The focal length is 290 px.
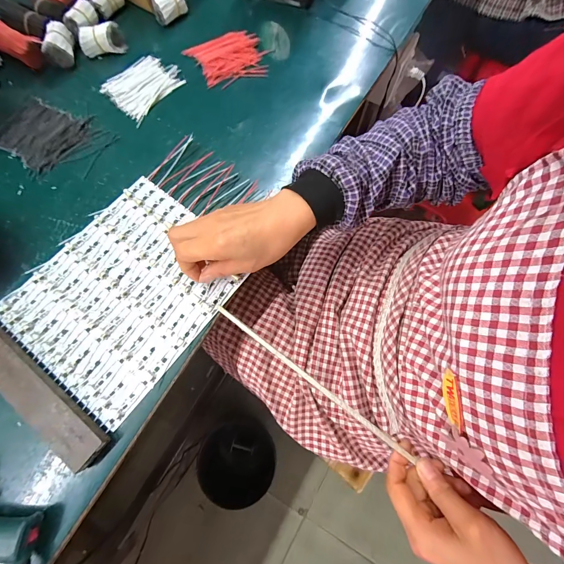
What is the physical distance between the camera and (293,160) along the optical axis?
1.287 ft

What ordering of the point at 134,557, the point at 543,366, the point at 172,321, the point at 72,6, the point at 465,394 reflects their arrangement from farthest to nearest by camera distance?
the point at 134,557
the point at 72,6
the point at 172,321
the point at 465,394
the point at 543,366

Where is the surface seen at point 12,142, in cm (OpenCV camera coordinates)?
(-36.3, -18.7, 39.8)

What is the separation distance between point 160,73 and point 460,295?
1.618 ft

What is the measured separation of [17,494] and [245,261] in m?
0.308

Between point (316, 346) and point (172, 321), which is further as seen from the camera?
point (316, 346)

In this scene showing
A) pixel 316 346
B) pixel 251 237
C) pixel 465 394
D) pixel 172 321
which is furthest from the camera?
pixel 316 346

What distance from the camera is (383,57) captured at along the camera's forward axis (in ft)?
1.480

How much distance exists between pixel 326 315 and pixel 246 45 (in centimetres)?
41.7

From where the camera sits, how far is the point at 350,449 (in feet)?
1.251

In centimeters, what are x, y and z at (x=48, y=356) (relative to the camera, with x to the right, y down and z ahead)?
(-24.9, 8.0, 31.1)

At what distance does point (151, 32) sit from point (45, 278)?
41.6 cm

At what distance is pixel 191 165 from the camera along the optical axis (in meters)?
0.386

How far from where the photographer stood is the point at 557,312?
156mm

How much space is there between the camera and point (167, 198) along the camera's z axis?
0.372 m

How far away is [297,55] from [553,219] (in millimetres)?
449

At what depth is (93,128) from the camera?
1.334 feet

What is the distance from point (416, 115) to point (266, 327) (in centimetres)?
29.9

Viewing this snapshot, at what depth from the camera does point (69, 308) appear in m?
0.326

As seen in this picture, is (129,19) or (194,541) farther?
(194,541)

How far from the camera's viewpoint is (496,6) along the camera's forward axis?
68.5 centimetres

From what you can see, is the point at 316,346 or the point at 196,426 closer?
the point at 316,346

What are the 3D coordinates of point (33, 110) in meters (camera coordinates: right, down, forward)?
(-0.348, -0.239, 0.413)
